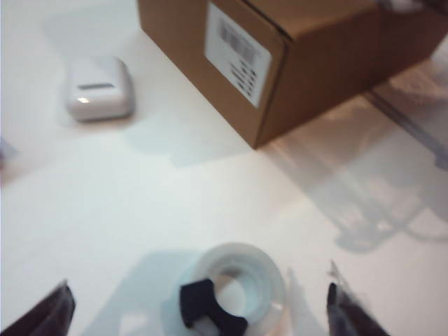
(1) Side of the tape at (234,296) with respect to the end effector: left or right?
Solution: right
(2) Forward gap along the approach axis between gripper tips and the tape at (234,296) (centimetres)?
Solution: 4.9
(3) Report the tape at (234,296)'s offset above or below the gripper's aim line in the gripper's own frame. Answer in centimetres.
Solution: 6.0 down
